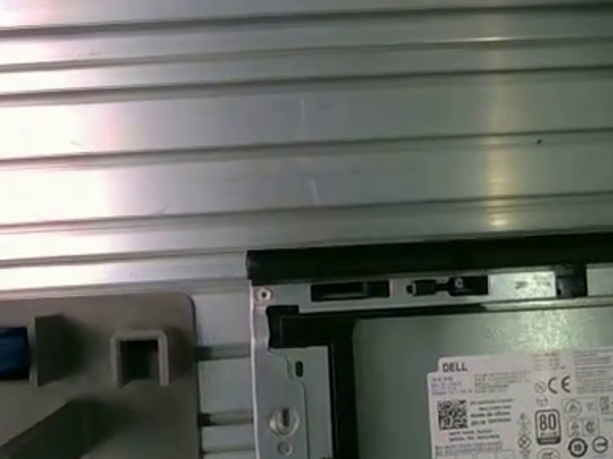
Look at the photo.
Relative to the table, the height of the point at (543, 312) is 6.2 inches.
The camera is 14.8 inches above the table.
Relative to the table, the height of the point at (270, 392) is 6.7 inches.
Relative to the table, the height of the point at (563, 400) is 6.2 inches.
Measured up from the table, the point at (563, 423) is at 6.2 inches.
